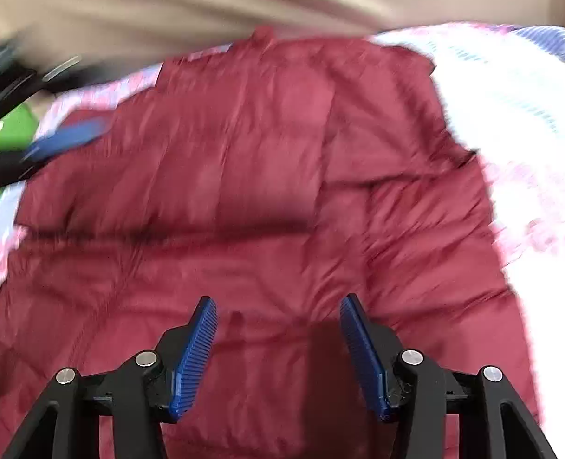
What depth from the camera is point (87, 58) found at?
1.102 ft

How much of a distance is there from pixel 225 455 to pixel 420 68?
315 millimetres

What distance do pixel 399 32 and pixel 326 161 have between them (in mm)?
262

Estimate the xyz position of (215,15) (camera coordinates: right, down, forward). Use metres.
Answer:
(-0.090, -0.289, 0.300)

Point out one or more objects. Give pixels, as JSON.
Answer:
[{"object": "floral bed", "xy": [555, 161]}]

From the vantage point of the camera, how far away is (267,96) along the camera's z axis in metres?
0.229

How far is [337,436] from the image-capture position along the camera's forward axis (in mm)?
92

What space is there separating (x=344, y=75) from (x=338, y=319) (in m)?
0.207

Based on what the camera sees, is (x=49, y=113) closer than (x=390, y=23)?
No

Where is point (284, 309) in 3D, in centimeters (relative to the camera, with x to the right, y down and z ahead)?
(0.1, 4.0, 13.9)

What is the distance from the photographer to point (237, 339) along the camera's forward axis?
13.3 cm

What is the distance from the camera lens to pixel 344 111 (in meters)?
0.211

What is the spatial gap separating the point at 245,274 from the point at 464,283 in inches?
4.69

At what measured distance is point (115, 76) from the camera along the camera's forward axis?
381mm

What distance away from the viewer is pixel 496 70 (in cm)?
21.4

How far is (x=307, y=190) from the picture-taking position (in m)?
0.192

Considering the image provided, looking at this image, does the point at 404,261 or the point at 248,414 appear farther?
the point at 404,261

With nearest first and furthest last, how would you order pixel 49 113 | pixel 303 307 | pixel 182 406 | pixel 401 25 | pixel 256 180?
1. pixel 182 406
2. pixel 303 307
3. pixel 256 180
4. pixel 401 25
5. pixel 49 113
